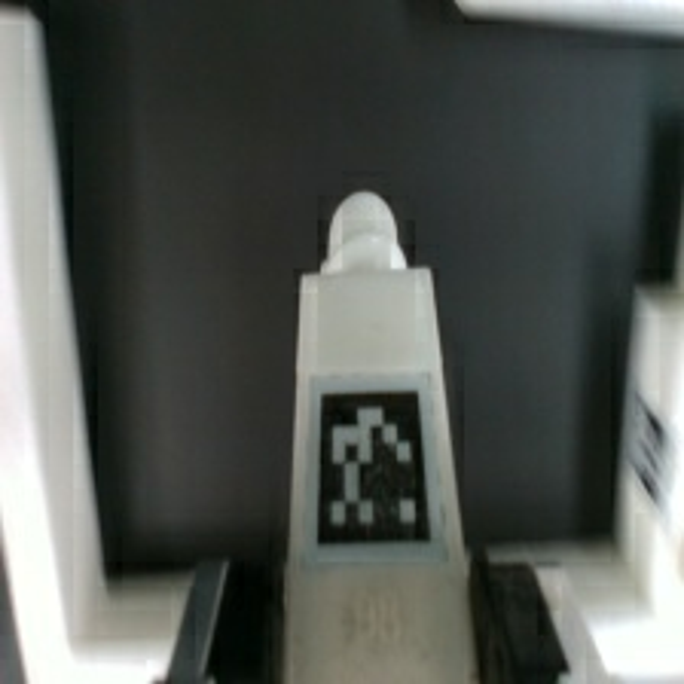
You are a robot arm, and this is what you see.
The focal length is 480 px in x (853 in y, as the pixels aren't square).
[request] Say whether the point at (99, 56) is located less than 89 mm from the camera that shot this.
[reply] Nope
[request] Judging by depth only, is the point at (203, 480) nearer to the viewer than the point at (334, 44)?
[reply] Nope
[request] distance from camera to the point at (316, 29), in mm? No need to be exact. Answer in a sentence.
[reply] The distance between the lens and the point at (316, 29) is 192 mm.
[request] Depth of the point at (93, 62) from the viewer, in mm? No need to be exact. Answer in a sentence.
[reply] From the lens, the point at (93, 62) is about 196 mm away.
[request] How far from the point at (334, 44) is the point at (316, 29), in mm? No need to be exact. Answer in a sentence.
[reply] The 3D distance between the point at (316, 29) and the point at (334, 44) comes to 8 mm.
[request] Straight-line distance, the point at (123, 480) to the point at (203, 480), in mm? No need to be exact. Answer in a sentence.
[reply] The direct distance between the point at (123, 480) and the point at (203, 480) works out to 37 mm.
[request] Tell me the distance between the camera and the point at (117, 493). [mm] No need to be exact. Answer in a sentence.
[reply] Looking through the camera, the point at (117, 493) is about 226 mm away.
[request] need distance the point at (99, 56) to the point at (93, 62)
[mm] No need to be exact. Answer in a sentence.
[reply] Taking depth into account, the point at (99, 56) and the point at (93, 62) are 3 mm apart.
